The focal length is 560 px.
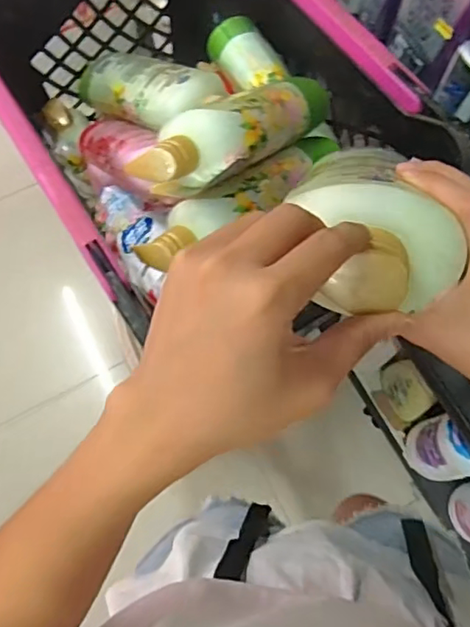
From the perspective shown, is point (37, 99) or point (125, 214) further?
point (37, 99)

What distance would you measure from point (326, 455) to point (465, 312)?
112.0 cm

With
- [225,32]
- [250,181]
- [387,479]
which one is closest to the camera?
[250,181]

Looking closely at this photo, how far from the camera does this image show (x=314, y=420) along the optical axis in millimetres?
1358

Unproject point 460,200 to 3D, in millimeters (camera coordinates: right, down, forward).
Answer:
(109, -56, 270)

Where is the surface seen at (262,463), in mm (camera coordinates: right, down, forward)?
(60, 333, 1323)

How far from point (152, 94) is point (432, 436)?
2.714 feet

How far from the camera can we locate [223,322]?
0.199 m

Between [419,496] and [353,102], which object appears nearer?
[353,102]

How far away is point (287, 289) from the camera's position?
7.68 inches

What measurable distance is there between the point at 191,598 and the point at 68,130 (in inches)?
25.06

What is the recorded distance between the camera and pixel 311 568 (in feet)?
1.499

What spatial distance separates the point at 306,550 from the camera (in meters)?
0.482

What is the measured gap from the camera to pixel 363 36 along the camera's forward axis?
57.3 centimetres

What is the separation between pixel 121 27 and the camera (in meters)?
0.765

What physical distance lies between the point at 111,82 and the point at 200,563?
0.546 meters

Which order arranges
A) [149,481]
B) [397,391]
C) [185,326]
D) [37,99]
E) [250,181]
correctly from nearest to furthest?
[185,326] → [149,481] → [250,181] → [37,99] → [397,391]

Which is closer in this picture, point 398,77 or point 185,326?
point 185,326

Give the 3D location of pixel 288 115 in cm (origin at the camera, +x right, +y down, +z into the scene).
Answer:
(5.2, -19.4, 52.9)

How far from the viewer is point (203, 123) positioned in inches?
18.83

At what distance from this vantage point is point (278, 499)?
132.6 centimetres

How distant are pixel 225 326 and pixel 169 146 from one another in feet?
0.976

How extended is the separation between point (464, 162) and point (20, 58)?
1.865ft
